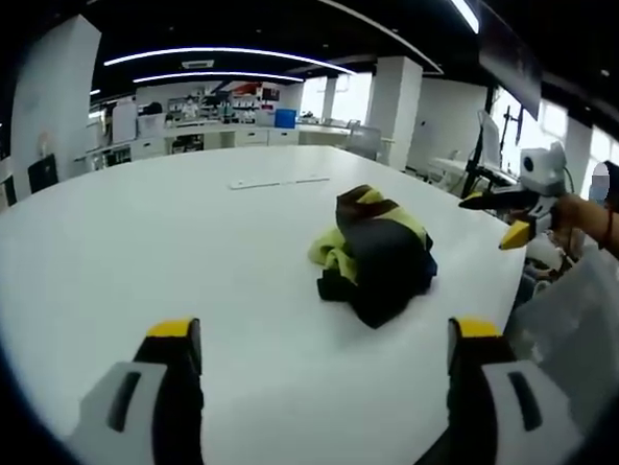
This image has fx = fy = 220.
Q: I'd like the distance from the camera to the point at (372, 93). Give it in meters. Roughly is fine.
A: 4.23 meters
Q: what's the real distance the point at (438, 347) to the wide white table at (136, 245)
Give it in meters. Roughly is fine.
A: 0.45 meters
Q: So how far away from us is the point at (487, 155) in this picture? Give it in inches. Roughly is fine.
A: 25 inches
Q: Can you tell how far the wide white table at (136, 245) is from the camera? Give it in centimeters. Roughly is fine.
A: 28 centimeters
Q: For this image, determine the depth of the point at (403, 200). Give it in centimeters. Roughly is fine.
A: 57 centimeters
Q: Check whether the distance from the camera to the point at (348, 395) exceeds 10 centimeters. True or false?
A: true
